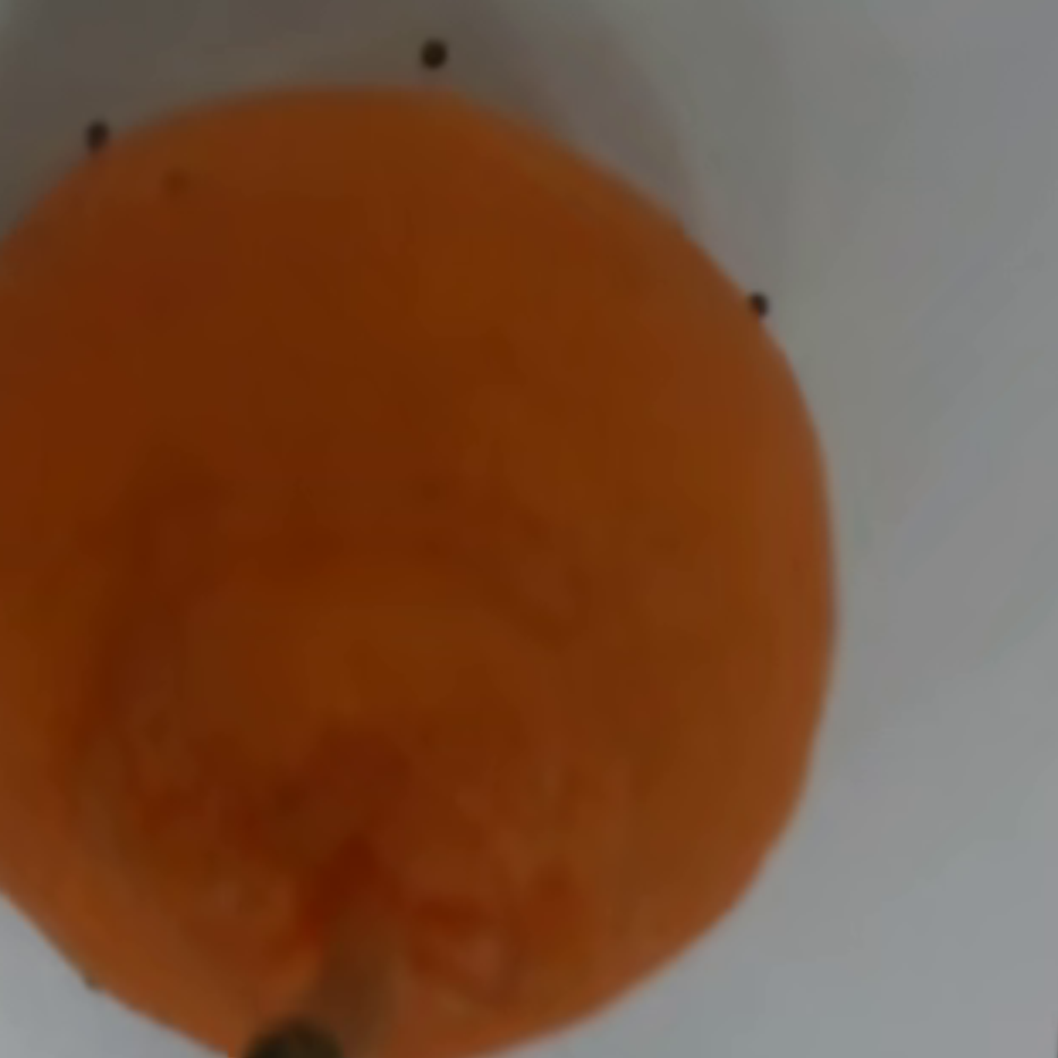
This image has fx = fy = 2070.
How wide does the hand have to open to take the orange at column 352, row 573?
A. 4.3 cm
B. 2.4 cm
C. 7.9 cm

C

